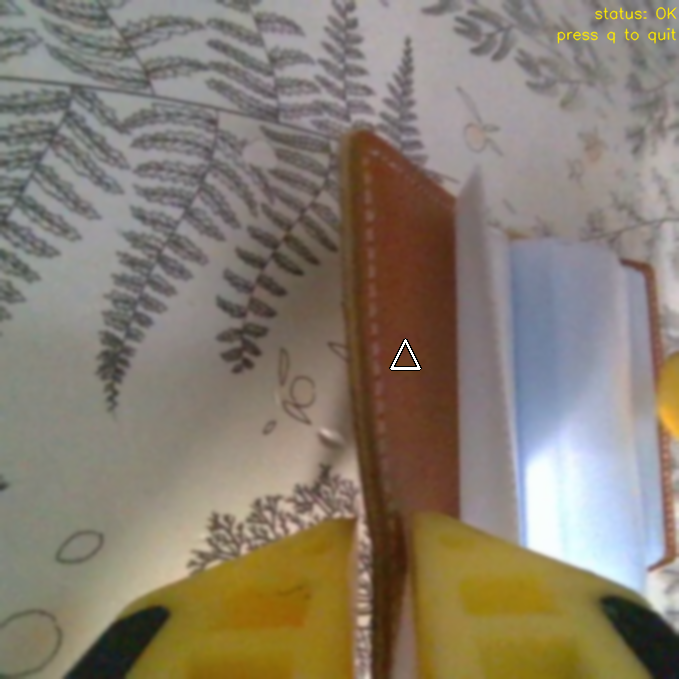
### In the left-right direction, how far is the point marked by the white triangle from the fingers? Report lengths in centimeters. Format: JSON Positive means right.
{"right_cm": 0.3}

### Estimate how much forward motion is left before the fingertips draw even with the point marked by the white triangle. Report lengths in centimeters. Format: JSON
{"result_cm": 1.5}

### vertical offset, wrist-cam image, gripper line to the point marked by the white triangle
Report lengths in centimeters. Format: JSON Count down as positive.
{"down_cm": -2.8}

